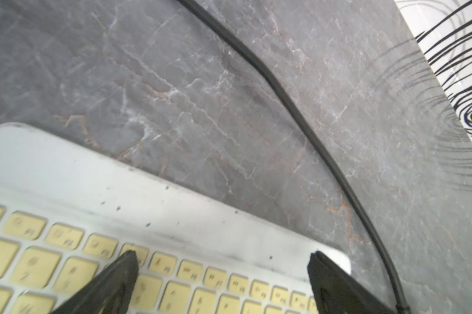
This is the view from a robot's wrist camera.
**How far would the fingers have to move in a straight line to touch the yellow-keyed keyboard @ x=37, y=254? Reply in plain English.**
The gap is 3.6 inches.

